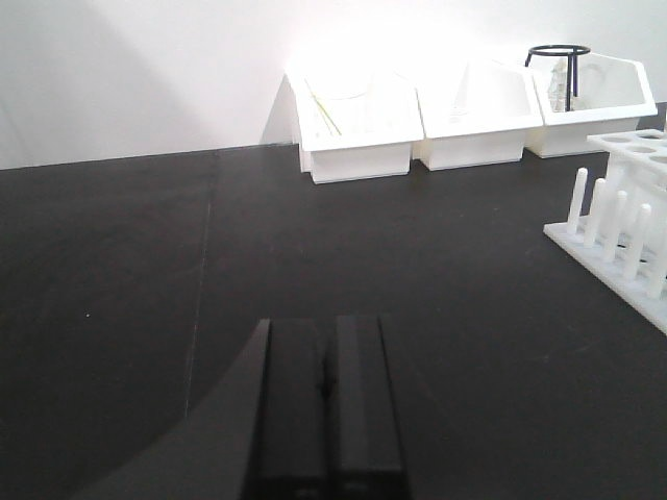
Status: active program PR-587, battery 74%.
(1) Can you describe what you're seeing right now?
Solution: I see a black tabletop with three white bins along the back by a white wall, a white rack with pegs on the right, and dark gripper jaws in the foreground.
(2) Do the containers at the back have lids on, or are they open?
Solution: They are open, with no lids on.
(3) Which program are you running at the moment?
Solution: The active program is PR-587.
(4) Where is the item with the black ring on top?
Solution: In the rightmost white bin
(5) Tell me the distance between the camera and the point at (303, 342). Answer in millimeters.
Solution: 104 millimeters.
